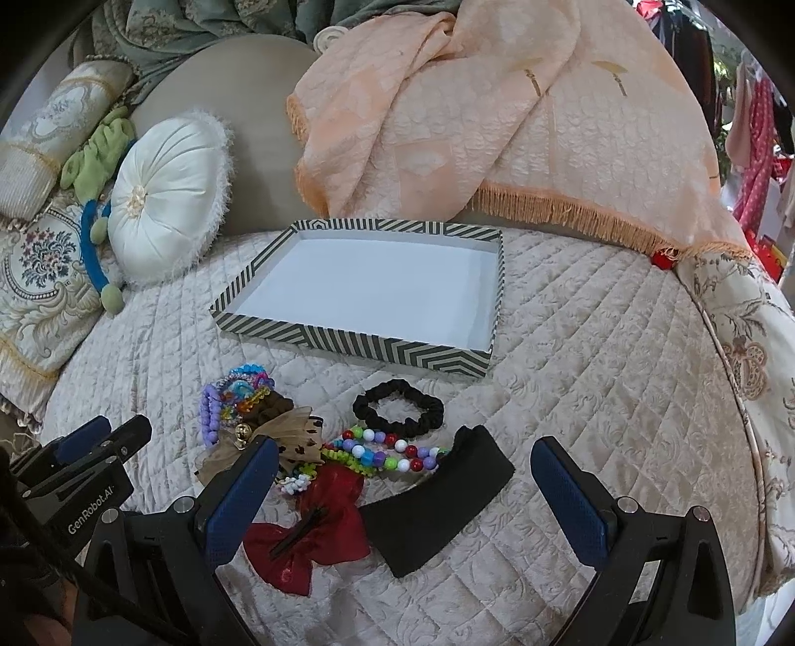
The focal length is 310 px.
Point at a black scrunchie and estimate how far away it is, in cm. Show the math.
Pixel: (432, 418)
Edge pixels: (360, 395), (442, 421)
Span in the image = sqrt((442 - 360)^2 + (421 - 395)^2) = 86 px
True span: about 7.2 cm
Depth = focal length * true span / span in the image = 310 * 7.2 / 86 = 26.0 cm
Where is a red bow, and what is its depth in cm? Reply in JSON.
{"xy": [329, 532], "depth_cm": 16.2}
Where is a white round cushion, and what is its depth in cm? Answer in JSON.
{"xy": [169, 198], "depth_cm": 38.9}
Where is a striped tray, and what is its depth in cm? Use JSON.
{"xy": [396, 351], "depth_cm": 27.1}
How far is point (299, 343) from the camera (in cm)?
31.0
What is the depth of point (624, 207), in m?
0.369
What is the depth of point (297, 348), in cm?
31.3
